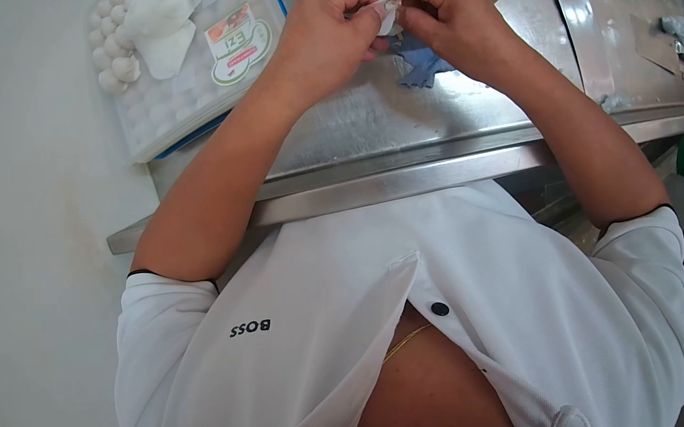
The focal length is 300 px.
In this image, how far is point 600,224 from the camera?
0.692 feet

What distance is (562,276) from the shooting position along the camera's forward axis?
0.162 m

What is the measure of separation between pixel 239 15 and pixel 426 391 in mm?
407

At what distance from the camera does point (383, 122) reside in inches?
15.69

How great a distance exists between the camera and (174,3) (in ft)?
0.834

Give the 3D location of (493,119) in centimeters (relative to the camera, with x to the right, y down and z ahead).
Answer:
(22.7, -13.8, 38.1)

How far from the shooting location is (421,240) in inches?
8.29

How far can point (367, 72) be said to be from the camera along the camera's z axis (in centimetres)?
37.7

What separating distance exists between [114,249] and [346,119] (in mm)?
401

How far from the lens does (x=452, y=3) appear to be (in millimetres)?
164

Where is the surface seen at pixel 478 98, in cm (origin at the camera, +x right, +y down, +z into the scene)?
(20.0, -16.5, 37.4)

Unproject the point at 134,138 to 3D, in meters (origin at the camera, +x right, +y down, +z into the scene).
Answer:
(-0.312, -0.109, 0.350)

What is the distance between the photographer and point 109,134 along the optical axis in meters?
0.329

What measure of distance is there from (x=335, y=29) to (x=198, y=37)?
9.52 inches

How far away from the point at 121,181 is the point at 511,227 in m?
0.495

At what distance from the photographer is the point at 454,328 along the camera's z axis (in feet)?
0.484
